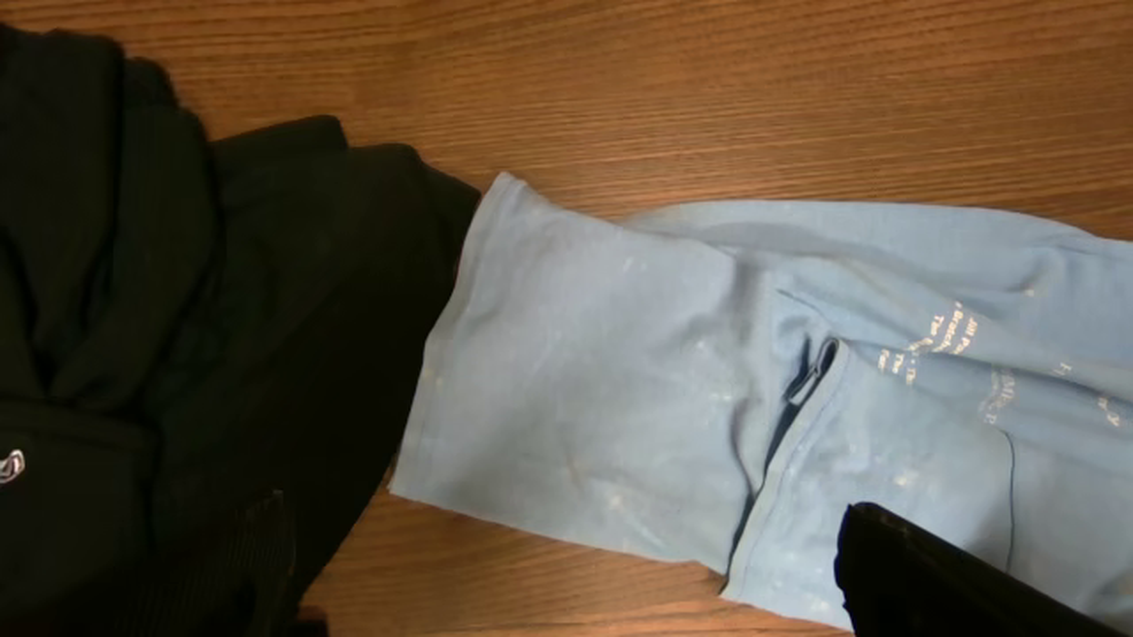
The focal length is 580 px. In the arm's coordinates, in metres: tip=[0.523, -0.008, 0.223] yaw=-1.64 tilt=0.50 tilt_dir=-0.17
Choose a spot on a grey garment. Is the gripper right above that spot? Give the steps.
Grey garment: at (721, 368)
Where the gripper would land: (543, 398)
Error right in the picture: about 0.100 m
Error up in the picture: about 0.017 m
Picture right, in the arm's axes = (cos(yaw), sin(yaw)) = (cos(-1.64), sin(-1.64)) = (-0.069, -0.998)
Picture up, in the arm's axes = (-sin(yaw), cos(yaw)) = (0.998, -0.069)
Move = error right * picture right + error up * picture up = 0.100 * (-0.069, -0.998) + 0.017 * (0.998, -0.069) = (0.010, -0.101) m
Target = tip + move = (0.523, -0.008) + (0.010, -0.101) = (0.533, -0.109) m
Distance to move = sqrt(0.010^2 + (-0.101)^2) = 0.101 m
Lined up (within 0.02 m)? 0.101 >= 0.02, so no
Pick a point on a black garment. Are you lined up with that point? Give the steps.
Black garment: at (231, 268)
Where the gripper would land: (543, 398)
Error right in the picture: about -0.166 m
Error up in the picture: about 0.069 m
Picture right, in the arm's axes = (cos(yaw), sin(yaw)) = (cos(-1.64), sin(-1.64)) = (-0.069, -0.998)
Picture up, in the arm's axes = (-sin(yaw), cos(yaw)) = (0.998, -0.069)
Move = error right * picture right + error up * picture up = -0.166 * (-0.069, -0.998) + 0.069 * (0.998, -0.069) = (0.080, 0.161) m
Target = tip + move = (0.523, -0.008) + (0.080, 0.161) = (0.603, 0.153) m
Distance to move = sqrt(0.080^2 + 0.161^2) = 0.180 m
Lined up (within 0.02 m)? 0.180 >= 0.02, so no
